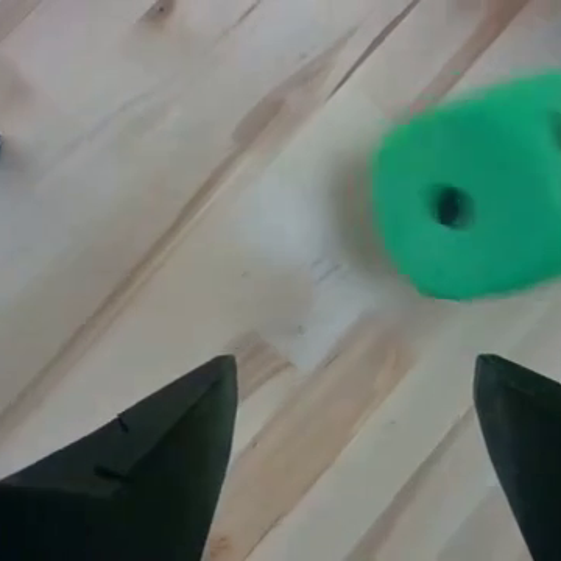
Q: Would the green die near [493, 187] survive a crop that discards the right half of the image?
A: no
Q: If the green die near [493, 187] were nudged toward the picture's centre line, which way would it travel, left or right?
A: left
